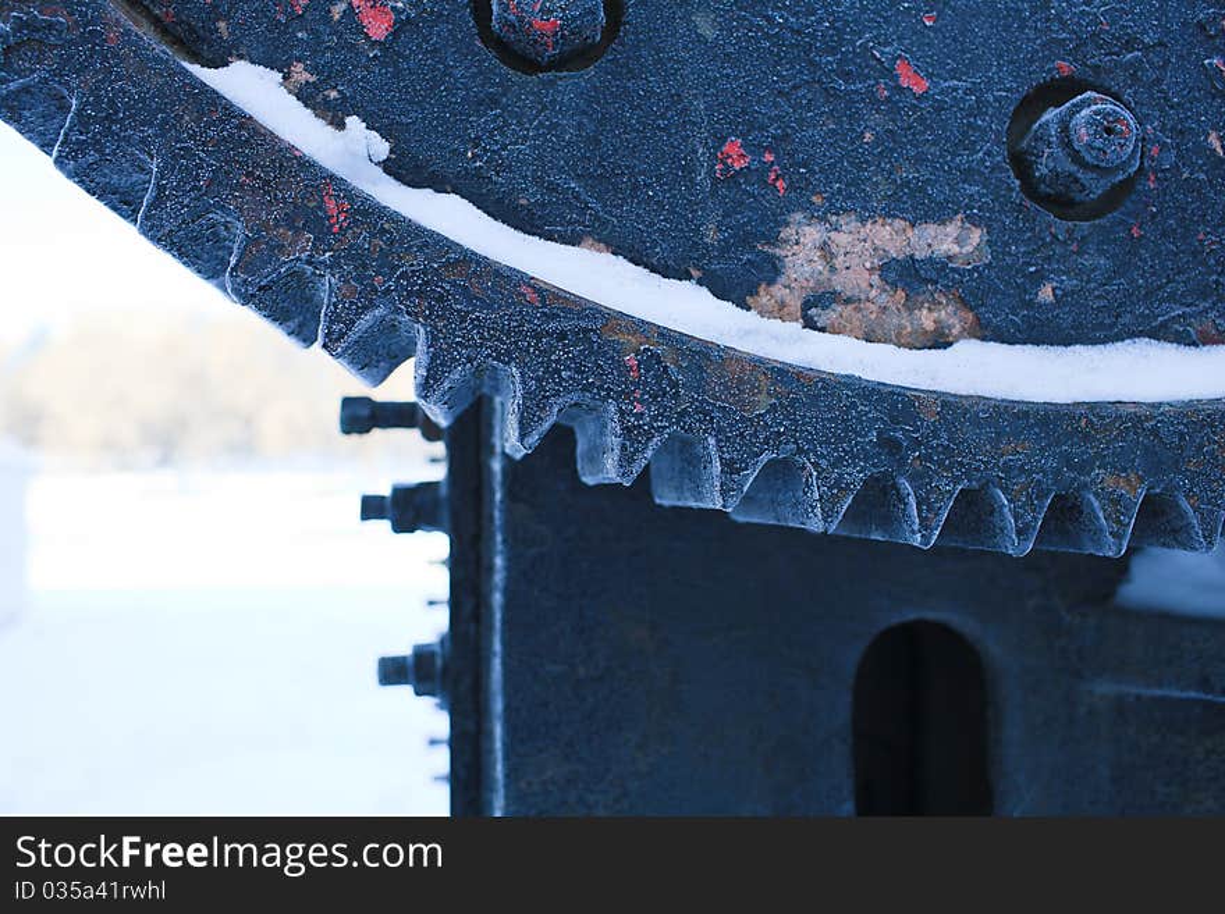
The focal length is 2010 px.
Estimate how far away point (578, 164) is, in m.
0.68
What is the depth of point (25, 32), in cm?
61.9
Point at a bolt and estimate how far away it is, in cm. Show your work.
Position in the image: (1080, 150)
Edge pixels: (1025, 182), (1135, 118)
Apparent span = sqrt((1135 - 1025)^2 + (182 - 118)^2) = 127 px
Real span: about 4.5 cm
Depth = focal length * real span / apparent span = 2010 * 4.5 / 127 = 71.2 cm
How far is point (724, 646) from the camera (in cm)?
90.2
